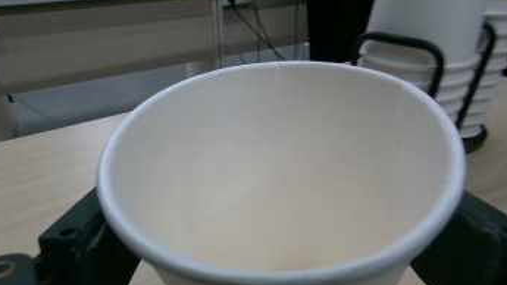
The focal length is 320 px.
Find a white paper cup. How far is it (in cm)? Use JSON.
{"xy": [279, 200], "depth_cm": 11.9}
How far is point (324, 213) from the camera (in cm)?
10.9
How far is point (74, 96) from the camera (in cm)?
218.3
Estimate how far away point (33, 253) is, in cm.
23.5
